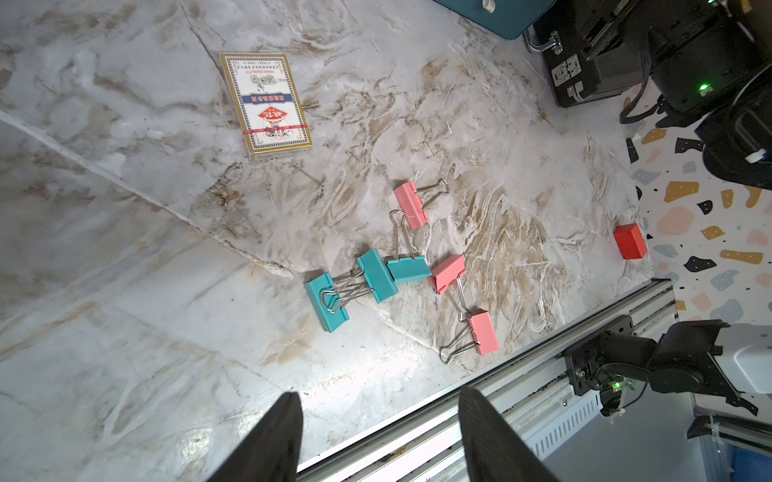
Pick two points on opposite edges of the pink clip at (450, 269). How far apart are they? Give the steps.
Physical size: about 5.4 cm
Endpoints: (432, 285), (464, 258)
Size in the image = sqrt((464 - 432)^2 + (285 - 258)^2) = 42 px
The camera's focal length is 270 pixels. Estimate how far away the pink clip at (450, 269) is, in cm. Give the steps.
Distance from the camera = focal length * physical size / size in the image = 270 * 5.4 / 42 = 34.7 cm
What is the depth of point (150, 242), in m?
0.220
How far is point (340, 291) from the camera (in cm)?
28.4
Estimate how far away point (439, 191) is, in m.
0.353
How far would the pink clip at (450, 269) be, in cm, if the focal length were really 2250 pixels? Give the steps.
Distance from the camera = focal length * physical size / size in the image = 2250 * 5.4 / 42 = 289.3 cm
